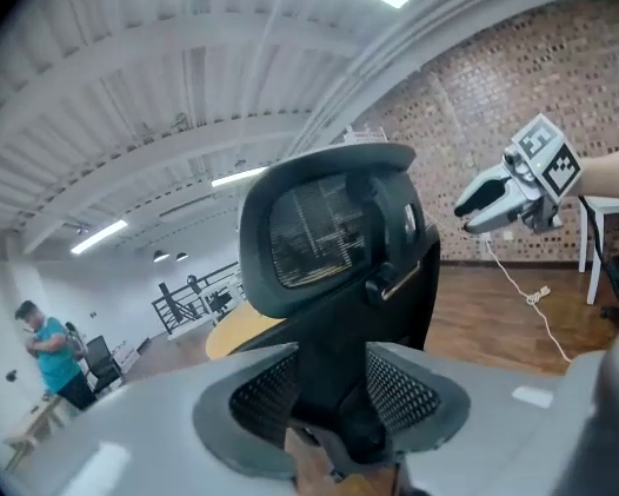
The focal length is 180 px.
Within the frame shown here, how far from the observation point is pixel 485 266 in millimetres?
1514

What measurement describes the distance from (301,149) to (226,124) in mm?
1594

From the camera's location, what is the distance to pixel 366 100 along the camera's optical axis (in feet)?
6.812

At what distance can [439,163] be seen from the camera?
5.373 feet

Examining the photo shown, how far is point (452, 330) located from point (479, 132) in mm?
1936

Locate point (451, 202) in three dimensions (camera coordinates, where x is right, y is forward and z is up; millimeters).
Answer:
(1660, 1691, 578)

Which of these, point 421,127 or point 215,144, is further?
point 215,144

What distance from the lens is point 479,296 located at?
4.028ft

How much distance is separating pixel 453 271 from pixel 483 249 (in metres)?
0.469

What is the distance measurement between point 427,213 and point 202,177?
4483 millimetres

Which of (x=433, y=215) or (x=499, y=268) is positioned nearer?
(x=499, y=268)

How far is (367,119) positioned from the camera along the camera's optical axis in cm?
221.7

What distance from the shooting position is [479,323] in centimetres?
98.1

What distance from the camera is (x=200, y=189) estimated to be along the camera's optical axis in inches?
153.51

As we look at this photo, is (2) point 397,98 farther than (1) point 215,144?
No

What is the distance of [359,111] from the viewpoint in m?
2.263

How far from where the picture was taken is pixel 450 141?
1429 mm

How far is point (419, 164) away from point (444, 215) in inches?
28.10

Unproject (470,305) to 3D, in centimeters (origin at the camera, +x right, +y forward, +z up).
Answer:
(148.2, 120.4, -52.9)

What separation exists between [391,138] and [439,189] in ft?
3.103

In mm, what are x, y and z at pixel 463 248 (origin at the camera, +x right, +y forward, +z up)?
(1903, 1736, 26)
